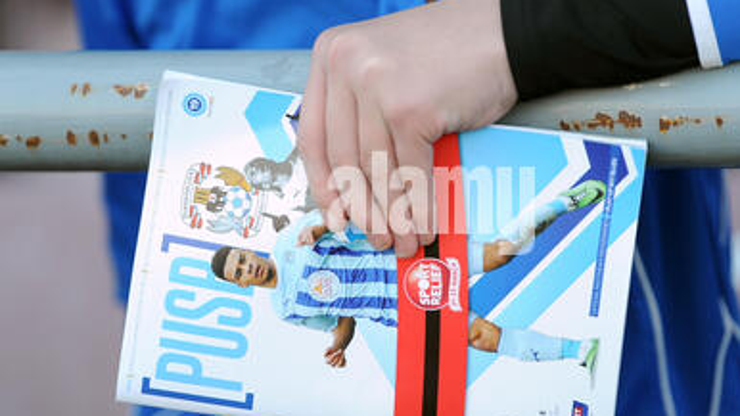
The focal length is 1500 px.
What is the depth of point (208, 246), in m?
0.72
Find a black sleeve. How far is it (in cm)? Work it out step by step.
Position in the image: (595, 23)
Opposite edges: (505, 35), (687, 14)
Size in pixels = sqrt((687 - 505)**2 + (35 - 14)**2) = 183 px
Physical size ~ 8.5 cm
Distance from the camera = focal length * physical size / size in pixels = 1500 * 8.5 / 183 = 69.7 cm
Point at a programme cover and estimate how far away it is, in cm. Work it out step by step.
Position in the image: (374, 309)
Opposite edges: (137, 255), (624, 317)
Size in pixels = sqrt((624 - 137)**2 + (317 - 255)**2) = 491 px
Physical size ~ 23.5 cm
Distance from the camera = focal length * physical size / size in pixels = 1500 * 23.5 / 491 = 71.8 cm
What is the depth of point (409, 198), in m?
0.70
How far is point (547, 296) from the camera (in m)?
0.72
